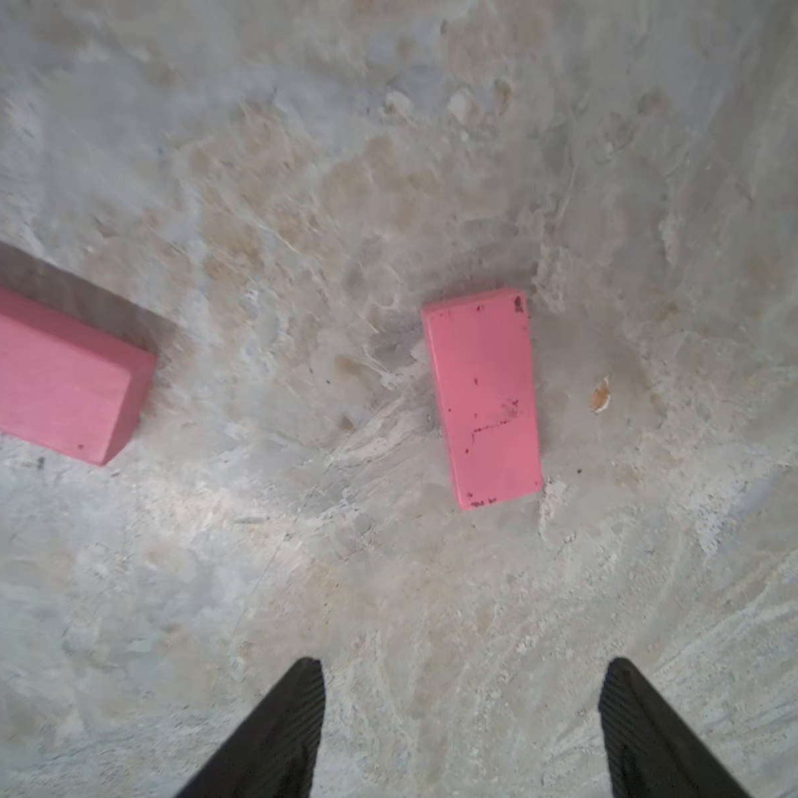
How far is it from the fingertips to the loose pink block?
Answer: Roughly 68 mm.
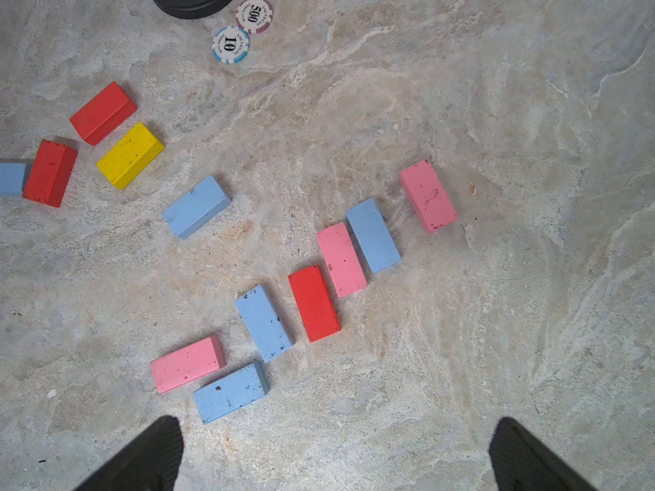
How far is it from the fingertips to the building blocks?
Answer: Roughly 207 mm.
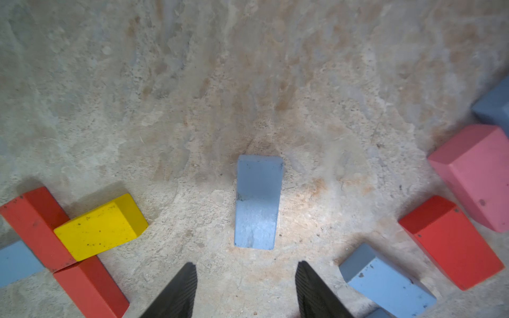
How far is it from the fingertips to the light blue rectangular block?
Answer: Roughly 33 mm.
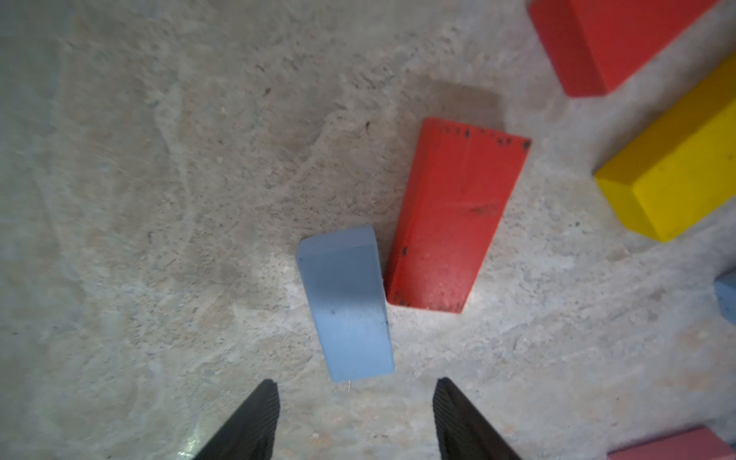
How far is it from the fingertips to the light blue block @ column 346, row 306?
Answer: Roughly 28 mm.
